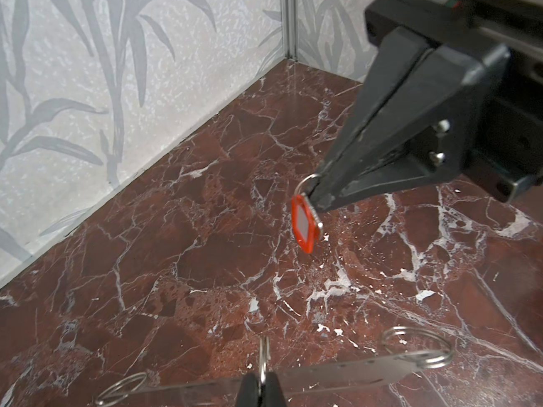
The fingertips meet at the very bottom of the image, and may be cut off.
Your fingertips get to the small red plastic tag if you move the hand 1.0 inches to the right, 0.9 inches up and 3.0 inches forward.
